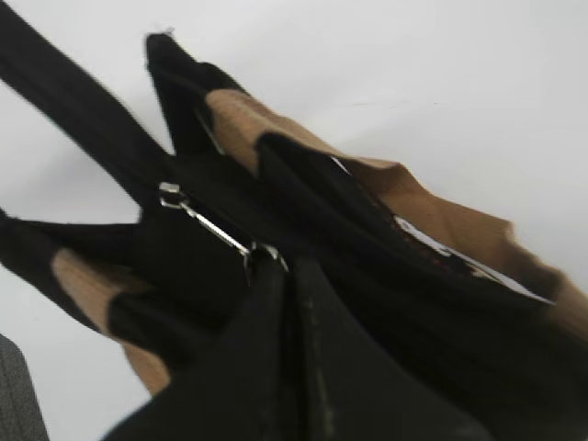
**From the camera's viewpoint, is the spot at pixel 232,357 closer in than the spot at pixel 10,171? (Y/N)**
Y

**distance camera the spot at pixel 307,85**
roughly 37.6cm

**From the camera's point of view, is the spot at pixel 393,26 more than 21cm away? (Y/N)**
Y

